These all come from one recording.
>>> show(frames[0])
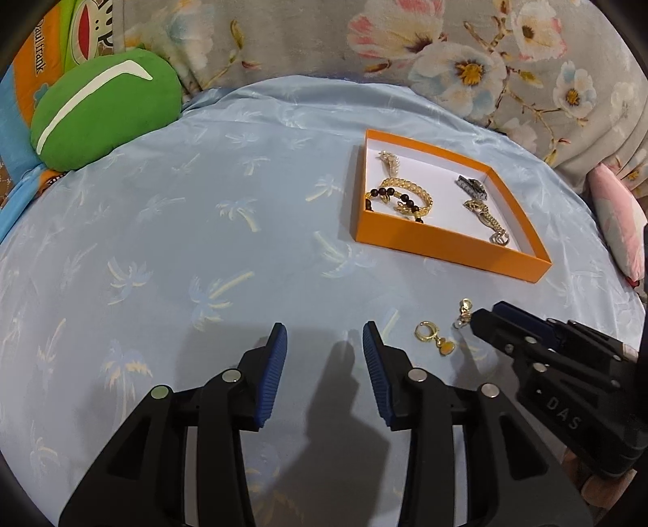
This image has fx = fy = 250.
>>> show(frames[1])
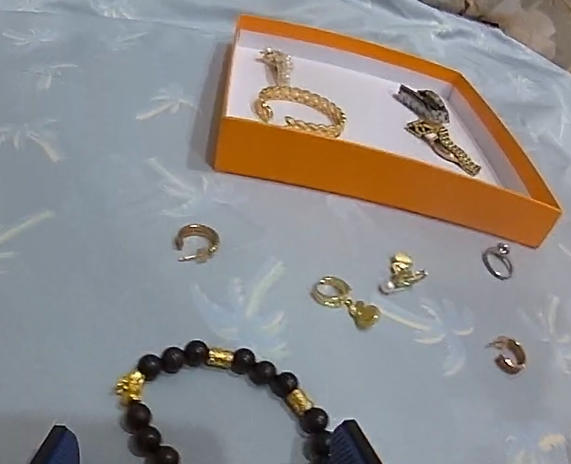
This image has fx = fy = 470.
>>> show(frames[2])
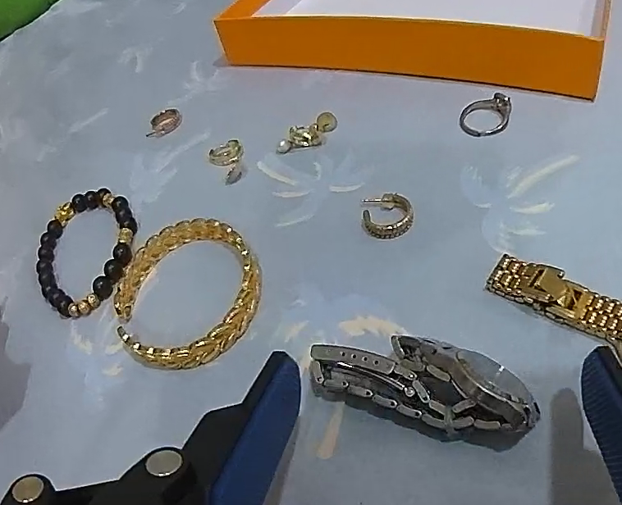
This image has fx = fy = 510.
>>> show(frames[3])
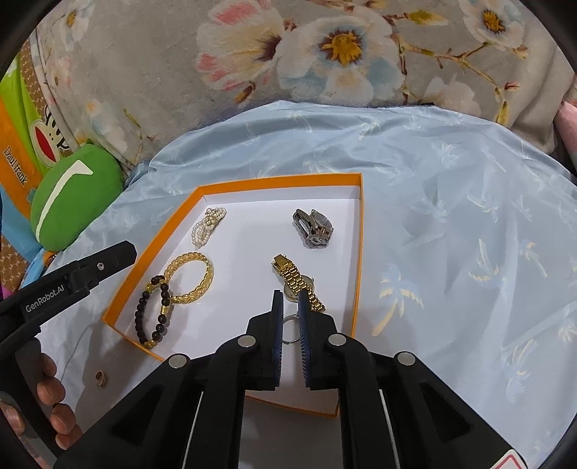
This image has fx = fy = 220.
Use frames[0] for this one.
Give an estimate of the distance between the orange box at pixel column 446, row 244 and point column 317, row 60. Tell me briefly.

Around 0.447m, point to point.

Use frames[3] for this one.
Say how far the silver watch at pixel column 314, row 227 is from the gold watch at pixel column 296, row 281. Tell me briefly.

Just about 0.054m.

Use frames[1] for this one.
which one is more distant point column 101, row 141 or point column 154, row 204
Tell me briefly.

Point column 101, row 141 is more distant.

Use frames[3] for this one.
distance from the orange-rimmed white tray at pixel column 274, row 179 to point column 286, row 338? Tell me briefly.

approx 0.168m

